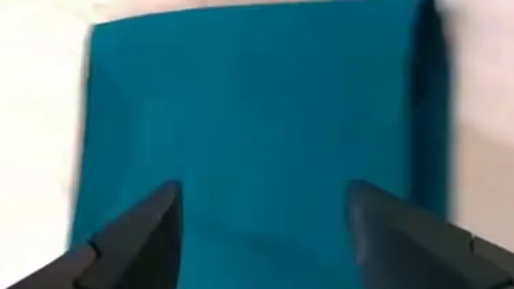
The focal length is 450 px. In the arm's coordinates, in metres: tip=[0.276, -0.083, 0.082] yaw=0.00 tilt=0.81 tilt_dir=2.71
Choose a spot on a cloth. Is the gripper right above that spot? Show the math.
Cloth: pixel (264, 101)
Going straight down, the gripper lands at: (408, 166)
Error right in the picture: about -0.069 m
Error up in the picture: about 0.025 m
Picture right, in the arm's axes = (cos(yaw), sin(yaw)) = (cos(0.00), sin(0.00)) = (1.000, 0.000)
Picture up, in the arm's axes = (-sin(yaw), cos(yaw)) = (0.000, 1.000)
Move = error right * picture right + error up * picture up = -0.069 * (1.000, 0.000) + 0.025 * (0.000, 1.000) = (-0.069, 0.025) m
Target = tip + move = (0.276, -0.083) + (-0.069, 0.025) = (0.207, -0.058) m
Length of the move = sqrt((-0.069)^2 + 0.025^2) = 0.073 m
Lined up (within 0.02 m)? 0.073 >= 0.02, so no
